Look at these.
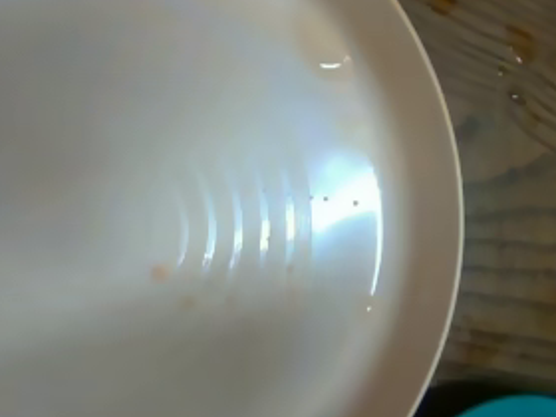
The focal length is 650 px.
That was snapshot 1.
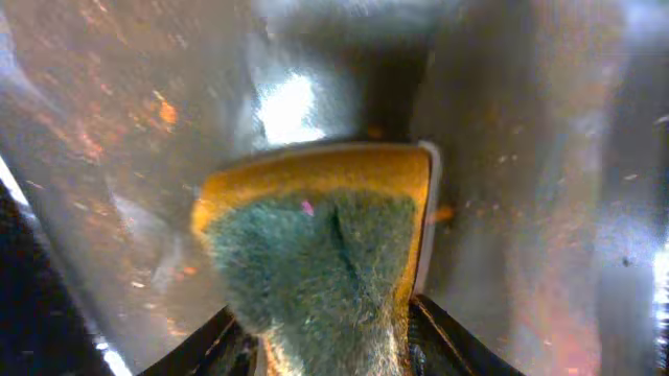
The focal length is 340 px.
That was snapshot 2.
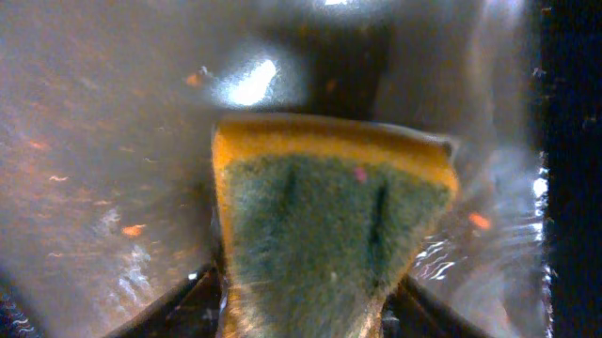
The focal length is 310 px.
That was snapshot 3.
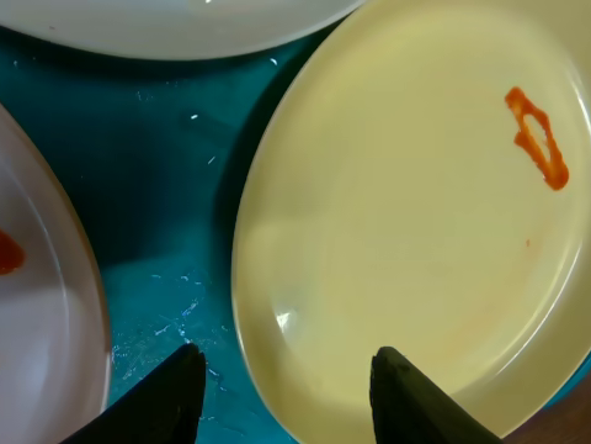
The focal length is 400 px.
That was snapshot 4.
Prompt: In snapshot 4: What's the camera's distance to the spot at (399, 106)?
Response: 14 centimetres

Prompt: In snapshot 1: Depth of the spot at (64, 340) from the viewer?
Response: 17 centimetres

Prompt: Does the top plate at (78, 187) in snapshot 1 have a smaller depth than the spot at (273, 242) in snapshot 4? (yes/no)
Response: no

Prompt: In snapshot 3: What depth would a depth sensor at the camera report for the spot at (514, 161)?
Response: 9 centimetres

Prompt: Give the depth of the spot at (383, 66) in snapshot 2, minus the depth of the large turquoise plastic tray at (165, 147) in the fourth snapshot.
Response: -4 centimetres

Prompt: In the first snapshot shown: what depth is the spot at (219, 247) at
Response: 18 centimetres

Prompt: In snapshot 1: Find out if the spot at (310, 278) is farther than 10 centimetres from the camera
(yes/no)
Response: yes

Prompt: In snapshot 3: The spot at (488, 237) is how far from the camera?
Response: 10 centimetres

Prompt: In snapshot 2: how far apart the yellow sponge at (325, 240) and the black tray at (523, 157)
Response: 5 centimetres

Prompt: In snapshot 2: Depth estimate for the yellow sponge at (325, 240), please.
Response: 7 centimetres

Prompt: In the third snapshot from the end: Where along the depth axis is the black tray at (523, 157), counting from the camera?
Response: 9 centimetres

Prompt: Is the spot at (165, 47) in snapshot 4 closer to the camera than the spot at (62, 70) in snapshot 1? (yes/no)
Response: yes

